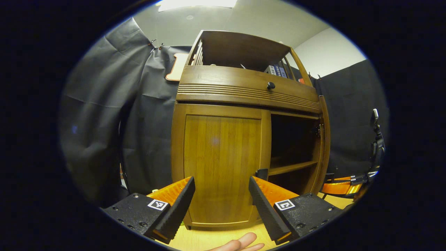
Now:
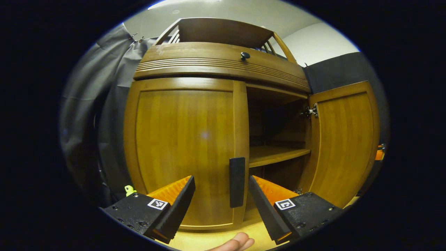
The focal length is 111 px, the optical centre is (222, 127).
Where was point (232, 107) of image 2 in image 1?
[260, 132]
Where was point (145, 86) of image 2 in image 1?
[190, 111]
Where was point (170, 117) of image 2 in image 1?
[214, 139]
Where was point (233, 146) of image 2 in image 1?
[259, 161]
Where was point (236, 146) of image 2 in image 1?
[261, 161]
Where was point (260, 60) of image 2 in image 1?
[282, 87]
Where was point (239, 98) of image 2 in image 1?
[266, 125]
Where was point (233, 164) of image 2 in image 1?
[260, 174]
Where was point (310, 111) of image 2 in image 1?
[319, 130]
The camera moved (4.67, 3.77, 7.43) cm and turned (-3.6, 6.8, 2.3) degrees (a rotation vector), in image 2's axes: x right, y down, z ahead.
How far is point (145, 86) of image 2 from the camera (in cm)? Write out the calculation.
In image 1: (190, 111)
Lens distortion: too large to triangulate
Estimated depth ≈ 17.6 cm
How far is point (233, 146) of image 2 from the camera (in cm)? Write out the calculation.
In image 1: (259, 161)
Lens distortion: too large to triangulate
Estimated depth ≈ 21.6 cm
